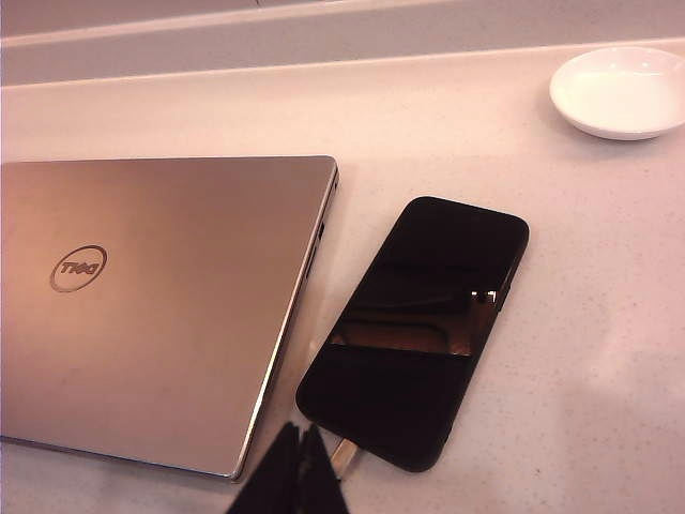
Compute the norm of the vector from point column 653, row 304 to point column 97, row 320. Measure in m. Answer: 0.320 meters
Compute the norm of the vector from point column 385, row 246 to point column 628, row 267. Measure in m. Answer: 0.139 meters
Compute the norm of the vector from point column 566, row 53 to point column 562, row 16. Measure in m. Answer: 0.029 meters
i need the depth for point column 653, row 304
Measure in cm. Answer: 26.1 centimeters
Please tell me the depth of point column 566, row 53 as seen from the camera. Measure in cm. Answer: 41.9 centimeters
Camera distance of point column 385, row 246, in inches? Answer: 12.1 inches
